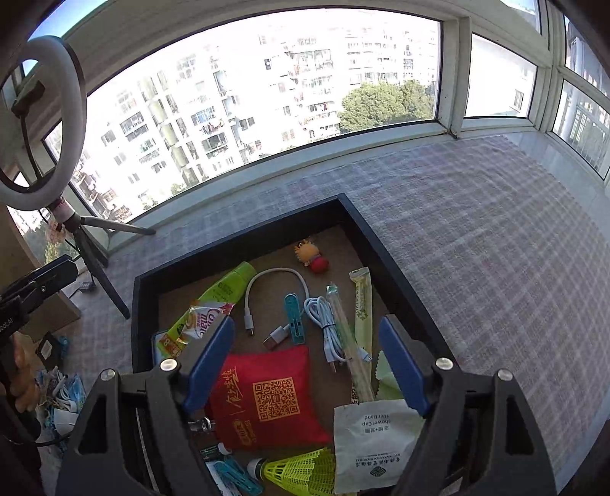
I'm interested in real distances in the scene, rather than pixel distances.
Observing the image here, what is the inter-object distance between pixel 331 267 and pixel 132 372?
1.060 ft

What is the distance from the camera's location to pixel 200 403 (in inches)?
2.59

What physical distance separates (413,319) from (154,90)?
48.0cm

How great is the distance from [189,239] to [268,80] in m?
0.31

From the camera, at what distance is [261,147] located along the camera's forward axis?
415 millimetres

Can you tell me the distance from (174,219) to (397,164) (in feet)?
1.47

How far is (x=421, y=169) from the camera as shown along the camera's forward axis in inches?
15.38

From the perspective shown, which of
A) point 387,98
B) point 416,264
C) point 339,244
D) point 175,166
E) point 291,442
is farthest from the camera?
point 387,98

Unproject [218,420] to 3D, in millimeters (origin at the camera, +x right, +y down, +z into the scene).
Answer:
(-81, 156, 168)

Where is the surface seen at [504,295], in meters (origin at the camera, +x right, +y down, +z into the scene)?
(0.263, 0.055, 0.225)

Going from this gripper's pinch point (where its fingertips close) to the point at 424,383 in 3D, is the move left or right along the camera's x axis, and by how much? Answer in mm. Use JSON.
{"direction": "right", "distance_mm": 40}

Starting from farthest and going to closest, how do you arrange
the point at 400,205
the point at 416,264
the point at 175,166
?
the point at 175,166 > the point at 400,205 > the point at 416,264

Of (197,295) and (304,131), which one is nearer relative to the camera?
(197,295)

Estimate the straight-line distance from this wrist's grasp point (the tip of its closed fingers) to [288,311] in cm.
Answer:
11.6

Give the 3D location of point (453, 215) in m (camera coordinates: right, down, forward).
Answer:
(0.234, -0.061, 0.315)

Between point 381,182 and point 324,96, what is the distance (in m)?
0.20

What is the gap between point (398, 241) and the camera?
303 mm

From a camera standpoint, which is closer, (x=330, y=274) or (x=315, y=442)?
(x=315, y=442)

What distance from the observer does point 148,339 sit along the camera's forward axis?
0.771ft

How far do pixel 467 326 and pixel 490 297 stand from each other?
0.187 ft

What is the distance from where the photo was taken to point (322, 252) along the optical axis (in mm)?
308

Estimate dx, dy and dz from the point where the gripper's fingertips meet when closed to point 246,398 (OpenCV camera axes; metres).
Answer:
(-0.053, 0.088, 0.042)

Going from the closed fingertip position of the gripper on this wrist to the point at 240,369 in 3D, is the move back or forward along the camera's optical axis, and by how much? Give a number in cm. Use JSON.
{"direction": "forward", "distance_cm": 6.3}

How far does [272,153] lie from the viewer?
0.43 metres

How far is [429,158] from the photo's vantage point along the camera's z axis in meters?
0.41

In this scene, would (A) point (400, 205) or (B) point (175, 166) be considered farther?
(B) point (175, 166)

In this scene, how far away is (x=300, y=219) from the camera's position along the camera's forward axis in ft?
1.00
